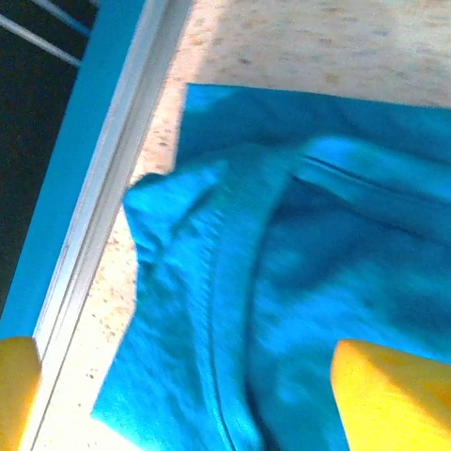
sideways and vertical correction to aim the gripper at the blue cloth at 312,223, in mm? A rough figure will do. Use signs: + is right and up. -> 45, 14
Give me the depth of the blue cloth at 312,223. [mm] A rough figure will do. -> 130
